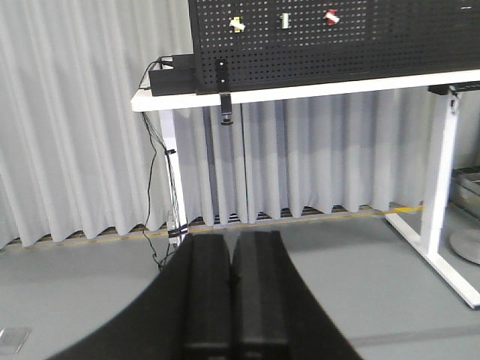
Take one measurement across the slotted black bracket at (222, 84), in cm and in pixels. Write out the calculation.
True span ≈ 18.0 cm
Opposite edges: (220, 58), (227, 124)
Apparent span = √((227 − 220)² + (124 − 58)²) = 66 px
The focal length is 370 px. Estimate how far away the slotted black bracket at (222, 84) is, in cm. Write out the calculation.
Distance = focal length × true span ÷ apparent span = 370 × 18.0 ÷ 66 = 100.9 cm
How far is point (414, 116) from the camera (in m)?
1.830
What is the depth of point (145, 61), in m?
1.695
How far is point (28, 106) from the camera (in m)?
1.683
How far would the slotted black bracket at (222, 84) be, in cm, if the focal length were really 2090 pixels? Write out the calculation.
Distance = focal length × true span ÷ apparent span = 2090 × 18.0 ÷ 66 = 570.0 cm
